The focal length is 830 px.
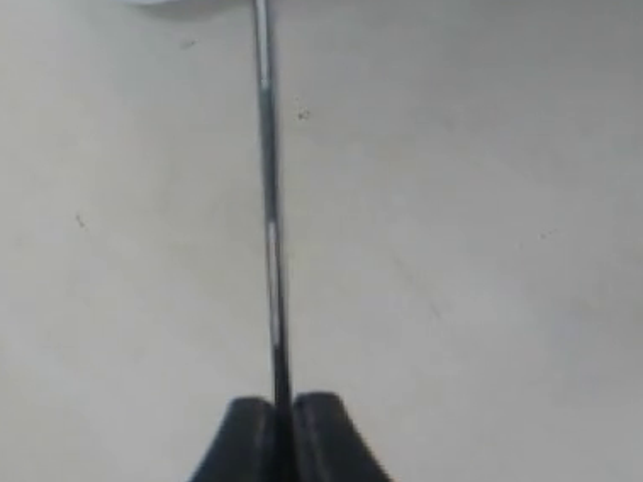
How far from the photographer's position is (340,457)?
3.77 inches

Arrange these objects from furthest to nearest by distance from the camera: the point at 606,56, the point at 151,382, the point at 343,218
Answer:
the point at 151,382
the point at 343,218
the point at 606,56

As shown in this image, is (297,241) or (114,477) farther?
(114,477)

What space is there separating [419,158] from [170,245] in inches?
3.10

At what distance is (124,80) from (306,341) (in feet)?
0.304

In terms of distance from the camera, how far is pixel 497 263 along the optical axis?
218 mm

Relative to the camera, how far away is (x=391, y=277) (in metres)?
0.227

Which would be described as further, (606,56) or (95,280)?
(95,280)

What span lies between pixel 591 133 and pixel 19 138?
0.167 meters

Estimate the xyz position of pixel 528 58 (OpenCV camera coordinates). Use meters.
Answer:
(0.050, -0.045, 0.208)

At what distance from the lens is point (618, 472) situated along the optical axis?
21.8cm

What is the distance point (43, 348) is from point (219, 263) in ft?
0.233

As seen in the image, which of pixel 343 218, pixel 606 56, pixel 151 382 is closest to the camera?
pixel 606 56

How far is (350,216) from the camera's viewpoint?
22.8 cm

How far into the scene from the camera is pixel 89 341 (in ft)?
0.857

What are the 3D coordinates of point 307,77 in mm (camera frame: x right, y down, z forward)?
(-4, -44, 225)

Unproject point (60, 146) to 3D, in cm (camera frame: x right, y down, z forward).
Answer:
(-8.0, -2.9, 25.3)

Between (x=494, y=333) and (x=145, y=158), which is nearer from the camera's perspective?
(x=494, y=333)

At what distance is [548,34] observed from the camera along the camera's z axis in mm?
206

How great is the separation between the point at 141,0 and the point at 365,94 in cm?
6.7

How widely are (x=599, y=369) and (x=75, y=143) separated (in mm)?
161

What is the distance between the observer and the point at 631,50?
0.659ft

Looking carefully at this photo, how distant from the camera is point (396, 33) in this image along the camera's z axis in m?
0.216
